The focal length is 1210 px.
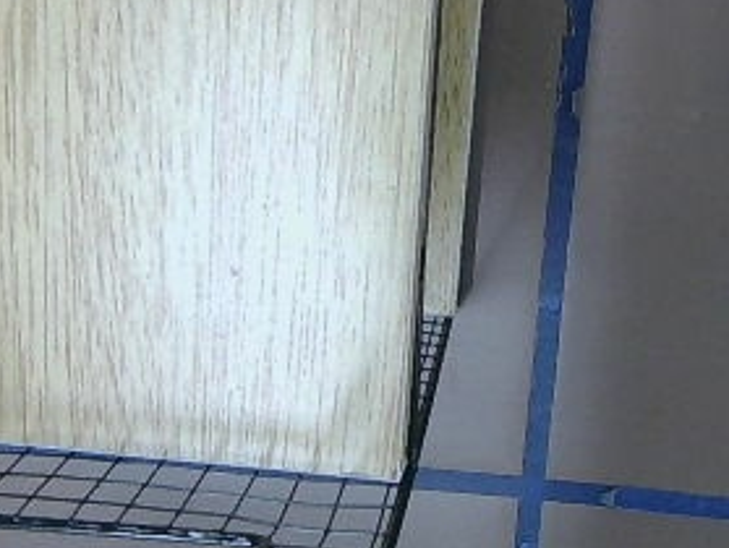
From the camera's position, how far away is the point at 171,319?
0.361m

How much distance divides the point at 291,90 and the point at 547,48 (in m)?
0.147

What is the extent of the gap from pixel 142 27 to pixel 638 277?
9.32 inches

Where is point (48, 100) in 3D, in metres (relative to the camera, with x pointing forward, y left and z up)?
(0.341, 0.085, 0.048)

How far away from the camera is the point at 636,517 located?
50.9cm

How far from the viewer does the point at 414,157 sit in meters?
0.372

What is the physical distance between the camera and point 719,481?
0.499 meters

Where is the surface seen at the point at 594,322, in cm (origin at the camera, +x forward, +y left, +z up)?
(48.7, -9.3, -2.0)

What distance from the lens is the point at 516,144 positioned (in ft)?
1.542

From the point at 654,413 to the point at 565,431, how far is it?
0.124 feet

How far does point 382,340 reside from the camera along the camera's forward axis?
0.389 meters

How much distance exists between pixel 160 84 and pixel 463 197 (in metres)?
0.163

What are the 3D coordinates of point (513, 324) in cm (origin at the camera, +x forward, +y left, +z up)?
(49.2, -6.1, -2.1)

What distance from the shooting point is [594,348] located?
49.0 cm

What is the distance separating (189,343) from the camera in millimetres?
367

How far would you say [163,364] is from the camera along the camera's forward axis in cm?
36.9
